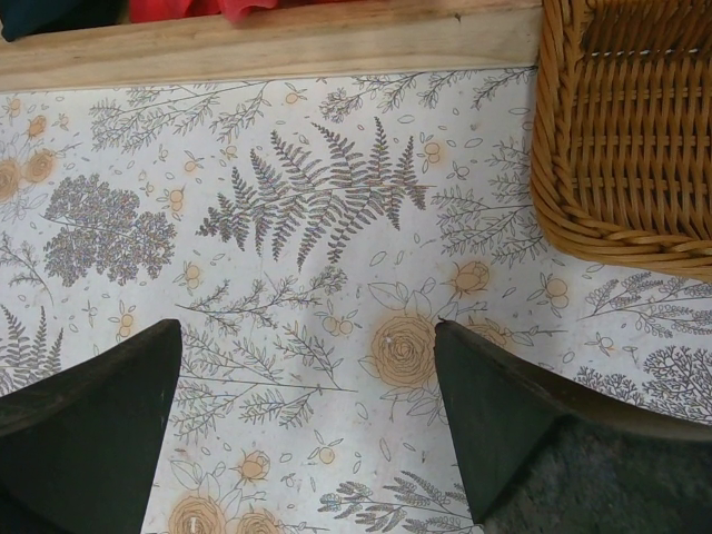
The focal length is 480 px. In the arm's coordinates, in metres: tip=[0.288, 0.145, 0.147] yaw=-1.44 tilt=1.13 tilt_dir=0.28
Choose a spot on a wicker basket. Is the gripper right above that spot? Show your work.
Wicker basket: at (653, 175)
Going straight down, the gripper lands at: (387, 353)
Gap right in the image ≈ 0.144 m
Gap up in the image ≈ 0.087 m
Image right, in the arm's axes = (cos(yaw), sin(yaw)) = (cos(-1.44), sin(-1.44)) = (0.130, -0.991)
Image up, in the arm's axes = (-sin(yaw), cos(yaw)) = (0.991, 0.130)
Move = gap right × image right + gap up × image up = 0.144 × (0.130, -0.991) + 0.087 × (0.991, 0.130) = (0.105, -0.131) m
Target = tip + move = (0.288, 0.145) + (0.105, -0.131) = (0.393, 0.014) m
Distance to move = √(0.105² + (-0.131)²) = 0.168 m
Lined up (within 0.02 m)? 0.168 ≥ 0.02, so no
